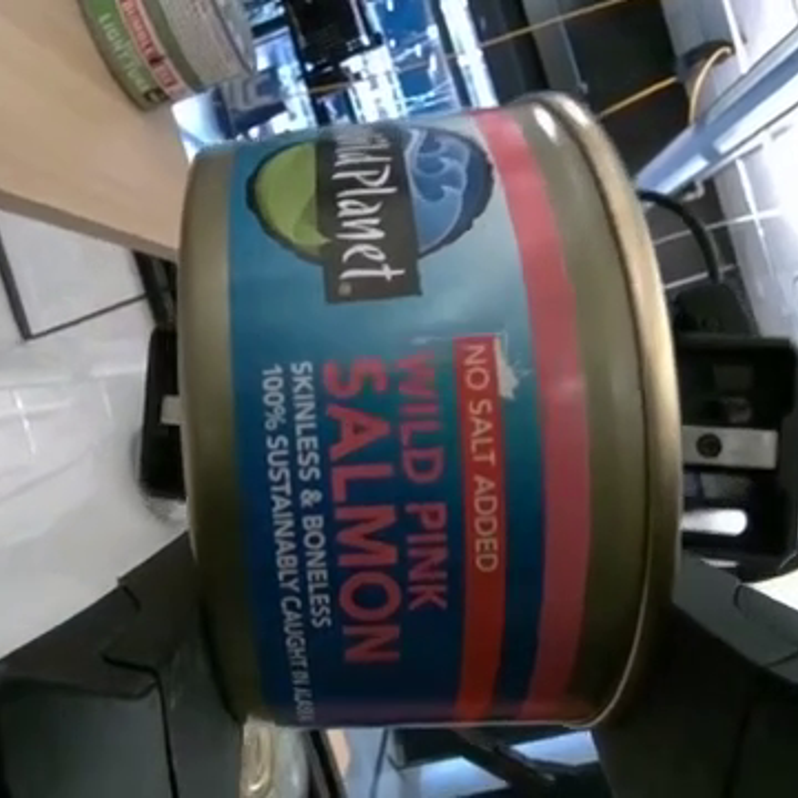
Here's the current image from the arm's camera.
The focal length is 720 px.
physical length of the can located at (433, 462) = 2.7 in
